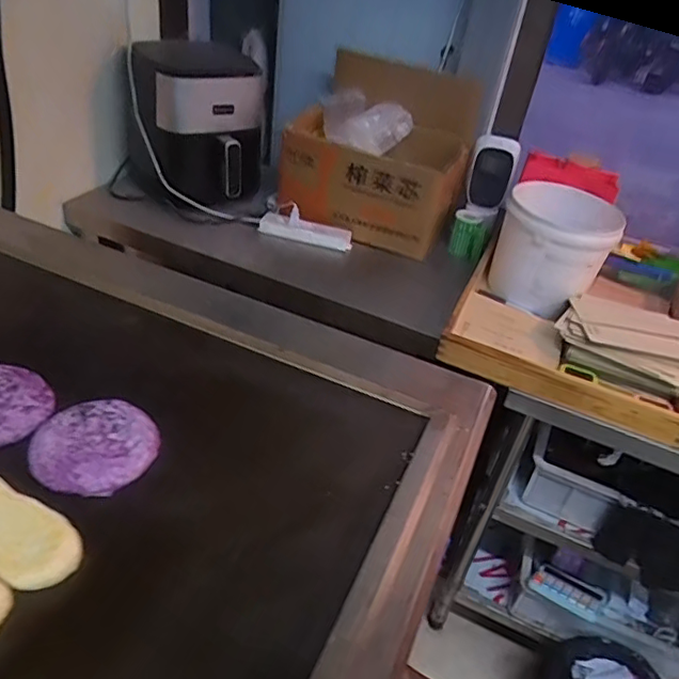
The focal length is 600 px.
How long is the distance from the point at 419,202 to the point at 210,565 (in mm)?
864

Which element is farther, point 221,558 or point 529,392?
point 529,392

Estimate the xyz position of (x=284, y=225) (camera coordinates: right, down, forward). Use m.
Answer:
(-0.120, -0.249, 1.307)

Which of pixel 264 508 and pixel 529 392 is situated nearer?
pixel 264 508

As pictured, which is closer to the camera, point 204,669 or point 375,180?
point 204,669

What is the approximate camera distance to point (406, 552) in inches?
21.84

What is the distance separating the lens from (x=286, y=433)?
0.64 m

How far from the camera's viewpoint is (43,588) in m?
0.48

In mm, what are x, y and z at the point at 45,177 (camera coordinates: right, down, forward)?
(-619, -340, 1257)

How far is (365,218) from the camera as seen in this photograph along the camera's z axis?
4.194 feet

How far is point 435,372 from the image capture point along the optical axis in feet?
2.47

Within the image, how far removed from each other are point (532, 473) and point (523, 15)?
0.91 m

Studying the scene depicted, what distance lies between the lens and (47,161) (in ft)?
4.09

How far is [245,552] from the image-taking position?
527 mm

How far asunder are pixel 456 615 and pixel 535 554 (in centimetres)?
29.3

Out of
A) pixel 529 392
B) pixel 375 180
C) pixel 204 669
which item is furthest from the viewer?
pixel 375 180

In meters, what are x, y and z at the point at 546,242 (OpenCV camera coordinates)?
(0.357, -0.167, 1.033)

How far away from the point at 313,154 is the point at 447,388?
0.72 meters

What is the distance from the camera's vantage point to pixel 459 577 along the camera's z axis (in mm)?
1306

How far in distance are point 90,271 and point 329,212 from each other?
576 mm

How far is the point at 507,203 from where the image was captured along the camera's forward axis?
1133 mm

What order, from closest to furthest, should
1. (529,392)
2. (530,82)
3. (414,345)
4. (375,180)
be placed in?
(529,392) < (414,345) < (375,180) < (530,82)

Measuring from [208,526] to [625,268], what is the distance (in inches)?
39.36
